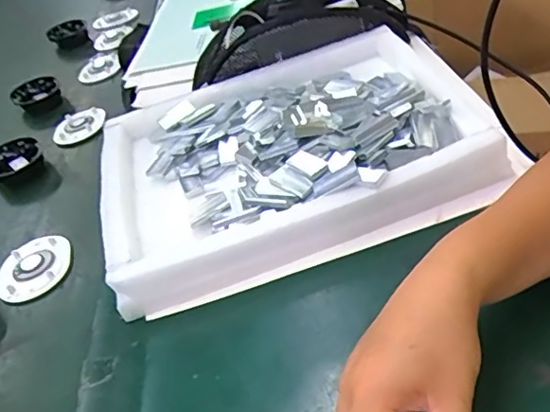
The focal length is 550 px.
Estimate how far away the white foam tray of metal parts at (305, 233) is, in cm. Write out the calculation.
Edge pixels: (102, 253), (496, 118)
Physical size: about 42.9 cm
Size in the image = sqrt((496 - 102)^2 + (253 - 118)^2) = 416 px
Distance from the camera = focal length * physical size / size in the image = 550 * 42.9 / 416 = 56.7 cm
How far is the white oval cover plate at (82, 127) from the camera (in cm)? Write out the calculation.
Edge pixels: (52, 135), (105, 120)
Physical size: about 7.6 cm
Size in the image = sqrt((105 - 52)^2 + (135 - 120)^2) = 55 px
Distance from the camera = focal length * physical size / size in the image = 550 * 7.6 / 55 = 76.0 cm
